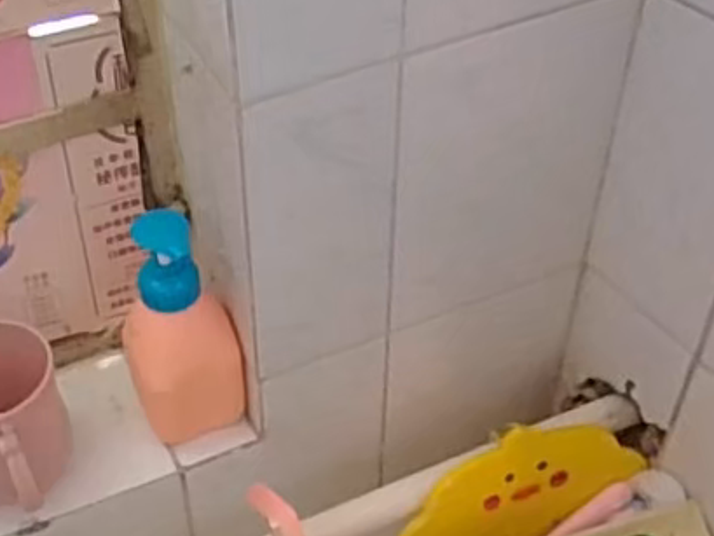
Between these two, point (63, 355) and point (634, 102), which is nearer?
point (634, 102)

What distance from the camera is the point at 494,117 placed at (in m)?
0.575

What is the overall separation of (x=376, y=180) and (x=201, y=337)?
14.1 centimetres

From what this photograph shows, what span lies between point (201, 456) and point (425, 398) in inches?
6.57

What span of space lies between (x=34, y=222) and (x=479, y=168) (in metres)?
0.279

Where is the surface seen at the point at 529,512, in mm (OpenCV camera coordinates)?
(114, 165, 678)

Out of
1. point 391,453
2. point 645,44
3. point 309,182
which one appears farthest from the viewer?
point 391,453

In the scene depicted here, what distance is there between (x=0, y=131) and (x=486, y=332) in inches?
13.79

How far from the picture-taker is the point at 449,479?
2.121 feet

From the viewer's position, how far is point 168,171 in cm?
63.2

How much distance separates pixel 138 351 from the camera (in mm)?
595

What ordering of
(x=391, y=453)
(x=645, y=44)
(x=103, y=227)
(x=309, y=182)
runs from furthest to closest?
(x=391, y=453), (x=103, y=227), (x=645, y=44), (x=309, y=182)

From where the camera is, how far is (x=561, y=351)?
0.740 m

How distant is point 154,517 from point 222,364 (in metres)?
0.123

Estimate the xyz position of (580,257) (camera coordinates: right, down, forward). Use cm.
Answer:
(14.6, -0.6, 68.8)

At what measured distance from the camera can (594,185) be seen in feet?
2.142

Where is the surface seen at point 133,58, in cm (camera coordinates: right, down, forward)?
(-13.3, -12.6, 58.0)

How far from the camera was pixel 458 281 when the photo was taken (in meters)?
0.655

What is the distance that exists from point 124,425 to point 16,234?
146mm

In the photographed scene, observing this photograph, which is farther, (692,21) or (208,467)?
(208,467)

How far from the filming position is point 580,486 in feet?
2.256

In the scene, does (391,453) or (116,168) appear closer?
(116,168)

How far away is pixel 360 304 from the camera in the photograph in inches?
24.11
